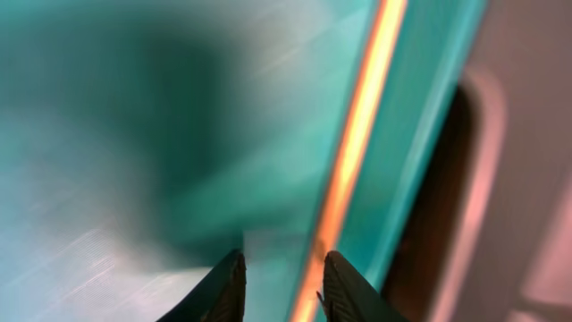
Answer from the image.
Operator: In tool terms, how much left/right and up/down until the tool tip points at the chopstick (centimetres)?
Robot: right by 2.4, up by 3.6
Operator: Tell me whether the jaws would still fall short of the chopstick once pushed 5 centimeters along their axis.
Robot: no
